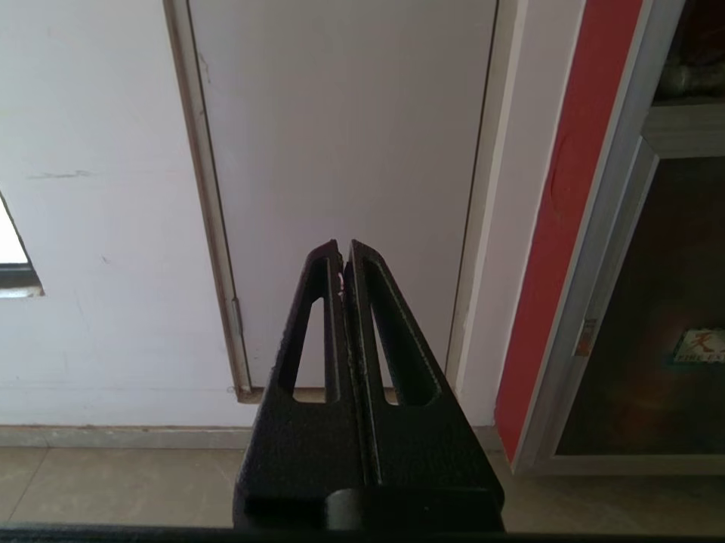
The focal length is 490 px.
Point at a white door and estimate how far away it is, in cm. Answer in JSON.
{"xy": [343, 151], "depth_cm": 94.1}
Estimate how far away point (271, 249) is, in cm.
108.0
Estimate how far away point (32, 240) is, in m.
1.08
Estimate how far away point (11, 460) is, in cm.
146.3
